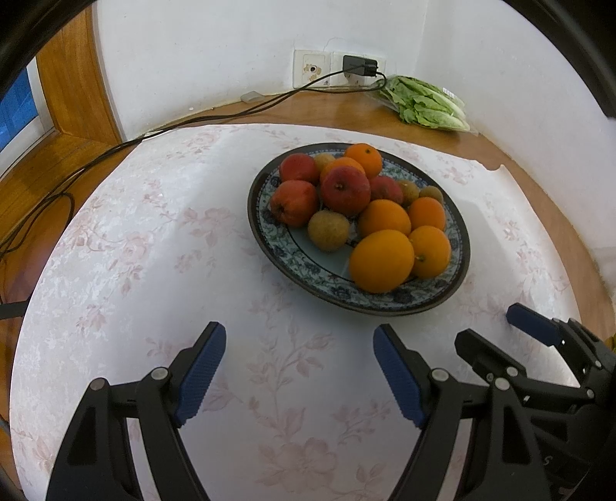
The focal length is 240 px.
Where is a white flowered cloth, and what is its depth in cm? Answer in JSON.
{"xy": [300, 418], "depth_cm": 10.4}
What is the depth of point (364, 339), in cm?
12.9
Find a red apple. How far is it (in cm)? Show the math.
Pixel: (293, 202)
Endpoints: (280, 221), (309, 182)
Span in pixels = √((309 - 280)² + (221 - 182)²) = 49 px
Physical span ≈ 3.2 cm
Distance from the camera = focal length · physical span / span in pixels = 240 · 3.2 / 49 = 15.7 cm
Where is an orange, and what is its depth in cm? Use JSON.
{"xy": [381, 259], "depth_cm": 11.9}
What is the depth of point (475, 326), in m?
0.14
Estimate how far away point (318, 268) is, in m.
0.15
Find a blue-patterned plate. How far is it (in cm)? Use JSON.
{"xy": [322, 273], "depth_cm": 14.4}
